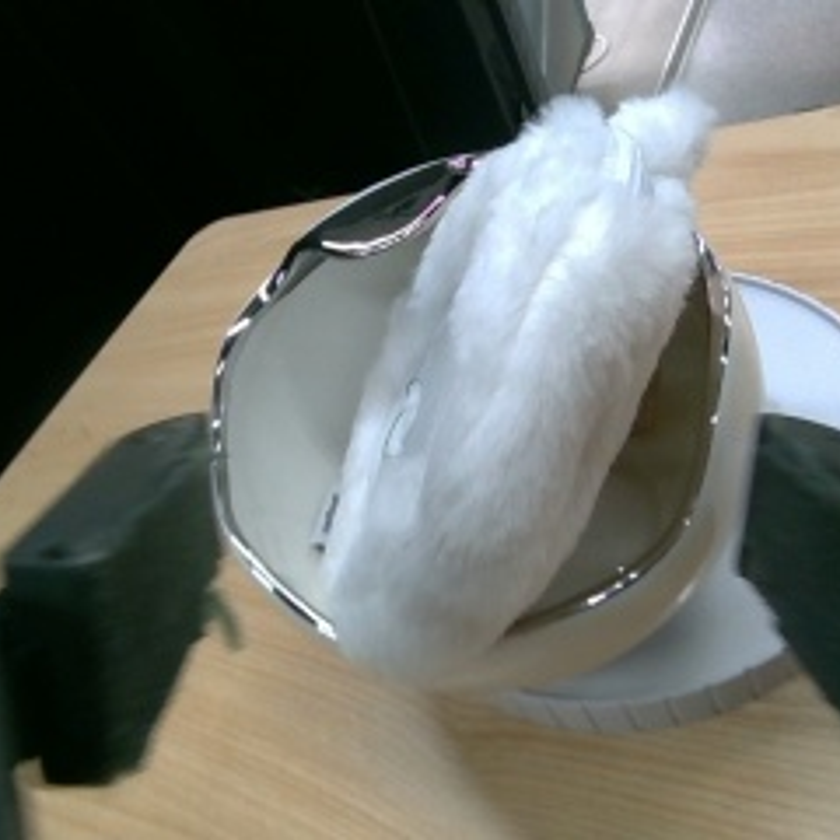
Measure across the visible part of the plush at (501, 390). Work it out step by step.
Actual span ≈ 12.0 cm
Edge pixels: (382, 673), (624, 103)
Span in pixels = sqrt((624 - 382)^2 + (673 - 103)^2) = 619 px
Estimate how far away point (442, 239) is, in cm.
14.8
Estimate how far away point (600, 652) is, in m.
0.161
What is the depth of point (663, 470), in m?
0.155
